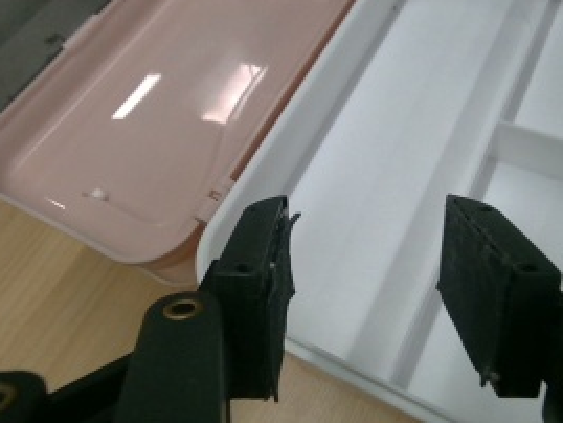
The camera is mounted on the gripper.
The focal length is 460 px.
Q1. What's the camera's distance to the lid seen at (168, 103) (mm)? Digits only.
A1. 266

Q2. I want to know how far the tray seen at (421, 114) is from the camera. Measure in mm. Digits only.
A2. 207

Q3. The spot at (193, 36) and the spot at (164, 174): which is further from the camera?
A3. spot at (193, 36)

